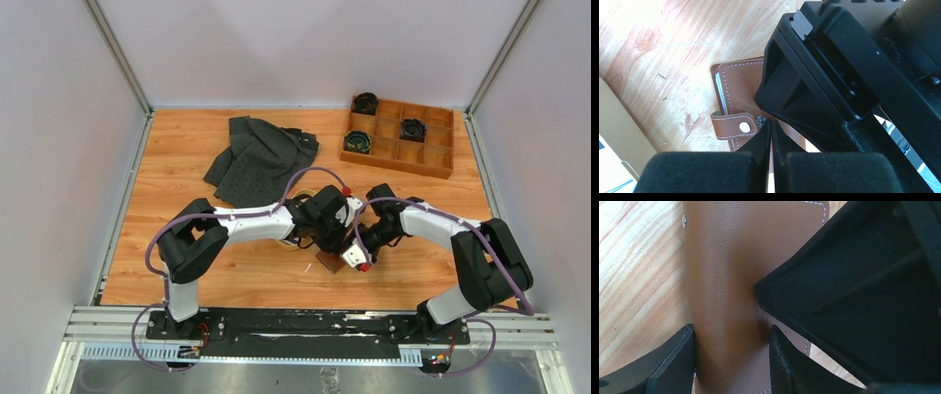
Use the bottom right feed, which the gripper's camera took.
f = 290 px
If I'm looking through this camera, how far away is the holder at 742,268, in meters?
0.134m.
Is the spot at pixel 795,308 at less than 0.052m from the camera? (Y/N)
N.
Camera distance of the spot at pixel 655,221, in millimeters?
133mm.
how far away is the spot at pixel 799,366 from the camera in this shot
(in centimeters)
9.2cm.
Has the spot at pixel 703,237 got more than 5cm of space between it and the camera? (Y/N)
Y.
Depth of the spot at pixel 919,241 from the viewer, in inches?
2.8in.
